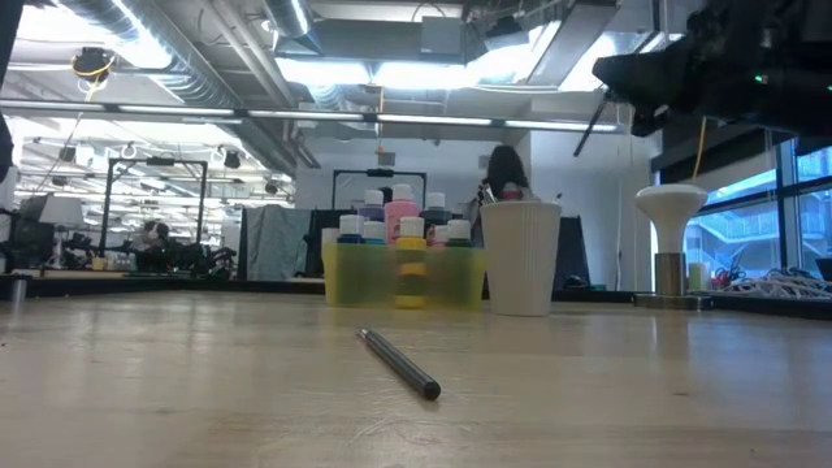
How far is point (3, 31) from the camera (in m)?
0.393
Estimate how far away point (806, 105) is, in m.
0.368
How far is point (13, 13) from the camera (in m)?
0.400
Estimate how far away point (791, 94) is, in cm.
36.7
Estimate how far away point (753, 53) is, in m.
0.311
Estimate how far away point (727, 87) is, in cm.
37.5
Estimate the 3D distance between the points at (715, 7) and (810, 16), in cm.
8.0
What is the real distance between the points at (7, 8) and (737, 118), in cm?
68.5
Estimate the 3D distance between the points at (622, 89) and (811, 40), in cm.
15.4
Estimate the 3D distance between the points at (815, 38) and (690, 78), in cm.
11.5
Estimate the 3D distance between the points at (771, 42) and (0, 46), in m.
0.725
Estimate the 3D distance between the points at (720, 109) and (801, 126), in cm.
7.0
